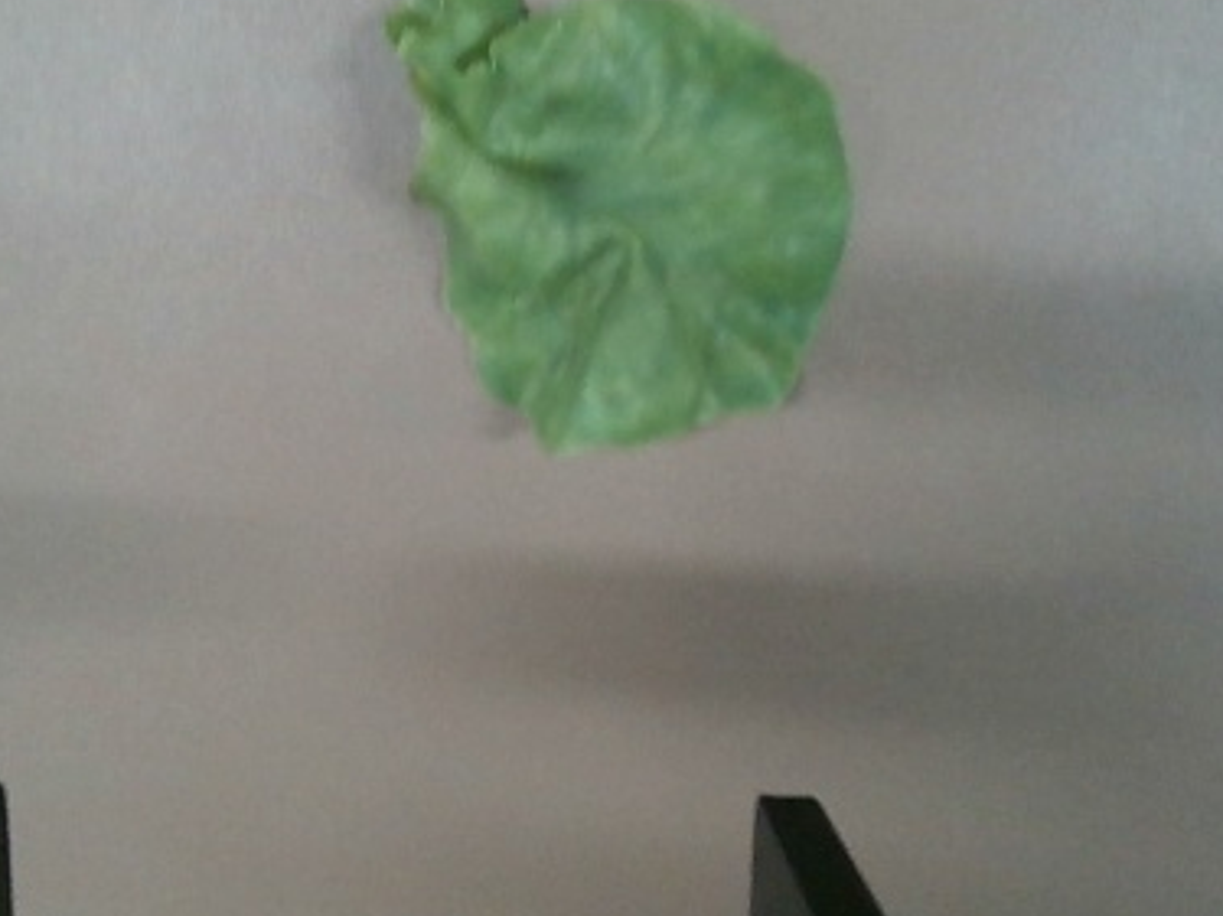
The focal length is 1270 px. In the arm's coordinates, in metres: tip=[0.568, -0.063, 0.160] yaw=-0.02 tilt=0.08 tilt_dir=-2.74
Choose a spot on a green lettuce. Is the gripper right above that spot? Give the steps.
Green lettuce: pixel (631, 167)
Spot straight below the gripper: (474, 537)
Offset right in the image ≈ 0.040 m
Offset up in the image ≈ 0.094 m
Image right, in the arm's axes = (cos(yaw), sin(yaw)) = (cos(-0.02), sin(-0.02)) = (1.000, -0.020)
Image up, in the arm's axes = (-sin(yaw), cos(yaw)) = (0.020, 1.000)
Move = offset right · image right + offset up · image up = 0.040 · (1.000, -0.020) + 0.094 · (0.020, 1.000) = (0.042, 0.093) m
New position = tip + move = (0.568, -0.063) + (0.042, 0.093) = (0.610, 0.030) m
Distance to move = √(0.042² + 0.093²) = 0.102 m
Lined up (within 0.02 m)? 0.102 ≥ 0.02, so no
